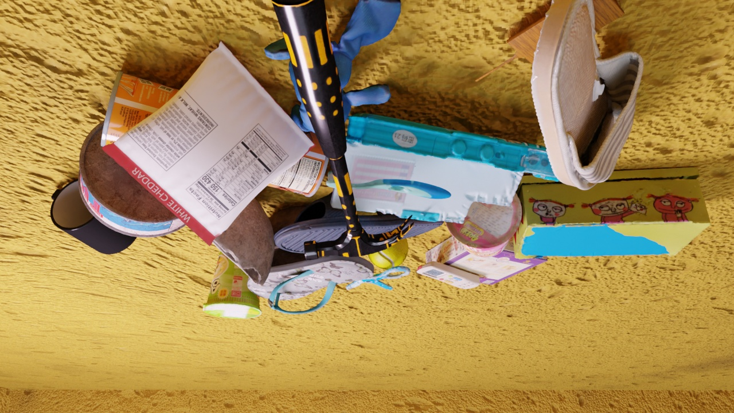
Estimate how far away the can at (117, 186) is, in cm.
56.2
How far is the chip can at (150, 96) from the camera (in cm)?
55.0
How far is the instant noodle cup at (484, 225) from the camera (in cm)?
72.0
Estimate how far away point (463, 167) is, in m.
0.546
